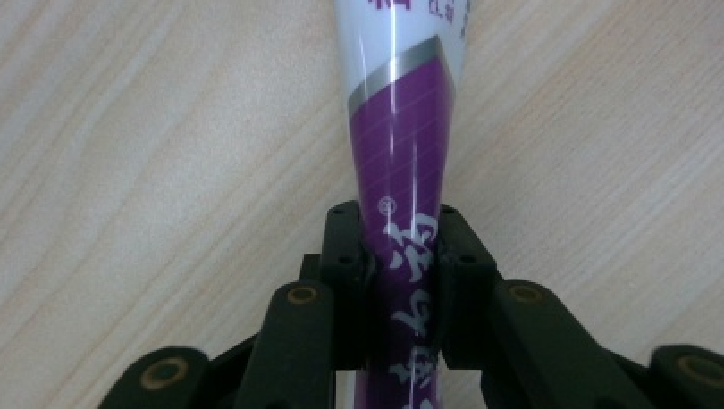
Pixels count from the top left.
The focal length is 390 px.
farther from camera: the surface at (490, 277) or the surface at (471, 218)? the surface at (471, 218)
The surface at (553, 20) and the surface at (381, 240): which one is nearer to the camera? the surface at (381, 240)
Report the depth value at the surface at (84, 25). In m, please. 0.100 m
Work out how far the surface at (490, 277) is from the surface at (84, 25). In m, please. 0.117 m
please estimate depth for the surface at (524, 118)
In m, please. 0.106 m
Please report the distance between the lens and the surface at (213, 9). In m, please. 0.100 m
Straight-line distance, the surface at (381, 240) to the surface at (471, 218)? In m, please. 0.039 m
Please give distance of the surface at (553, 20) from the surface at (524, 118). In m, please. 0.026 m
